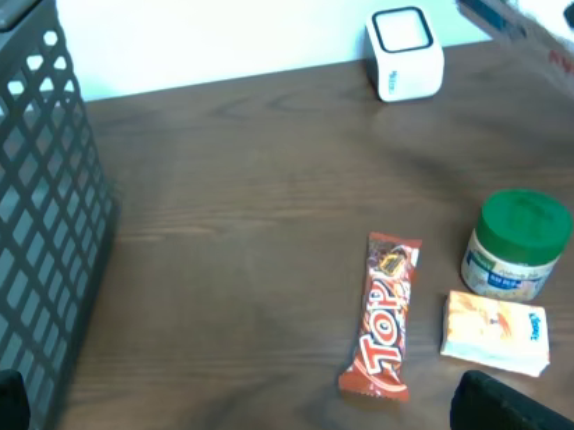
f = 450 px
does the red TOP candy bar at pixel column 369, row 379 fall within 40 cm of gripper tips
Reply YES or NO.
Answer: YES
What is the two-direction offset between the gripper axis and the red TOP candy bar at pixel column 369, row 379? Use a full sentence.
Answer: The alignment correction needed for the red TOP candy bar at pixel column 369, row 379 in the end effector's frame is 0.108 m right and 0.193 m down.
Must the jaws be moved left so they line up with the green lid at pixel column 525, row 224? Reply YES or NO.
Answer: NO
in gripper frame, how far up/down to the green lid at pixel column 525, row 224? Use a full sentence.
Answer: The TCP, moving up or down in gripper coordinates to center on the green lid at pixel column 525, row 224, needs to go 0.079 m down.
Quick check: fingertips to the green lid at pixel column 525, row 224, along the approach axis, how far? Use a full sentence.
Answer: Along the tool axis, the green lid at pixel column 525, row 224 sits beyond the tool tip by 0.256 m.
